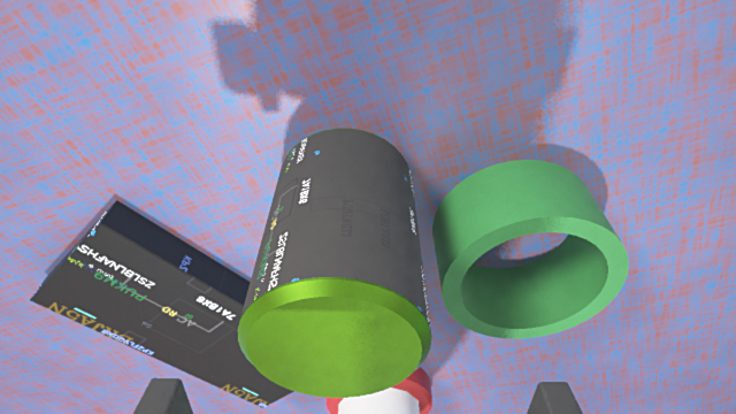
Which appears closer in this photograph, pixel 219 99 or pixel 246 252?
pixel 219 99

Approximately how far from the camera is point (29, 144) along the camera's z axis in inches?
9.49

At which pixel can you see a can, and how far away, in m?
[338,271], 0.153 m

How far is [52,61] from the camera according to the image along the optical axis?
213mm

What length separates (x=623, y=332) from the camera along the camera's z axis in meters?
0.34

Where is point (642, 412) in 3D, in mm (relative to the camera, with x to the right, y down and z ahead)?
(256, 192, 422)

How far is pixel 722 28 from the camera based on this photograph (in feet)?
0.66

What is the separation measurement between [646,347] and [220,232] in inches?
13.19

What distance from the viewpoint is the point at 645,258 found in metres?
0.29

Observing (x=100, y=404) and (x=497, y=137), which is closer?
(x=497, y=137)

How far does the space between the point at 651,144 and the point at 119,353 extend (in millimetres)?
402

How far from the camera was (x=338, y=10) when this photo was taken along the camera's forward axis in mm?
198

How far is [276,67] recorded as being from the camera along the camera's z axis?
214mm

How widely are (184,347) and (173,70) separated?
0.655 ft

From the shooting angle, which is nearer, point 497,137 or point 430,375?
point 497,137

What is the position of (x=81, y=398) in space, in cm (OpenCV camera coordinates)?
(-26.0, 17.3, 40.9)

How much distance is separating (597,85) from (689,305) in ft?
0.67

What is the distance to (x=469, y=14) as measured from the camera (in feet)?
0.65

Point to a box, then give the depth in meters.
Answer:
(158, 301), 0.289 meters
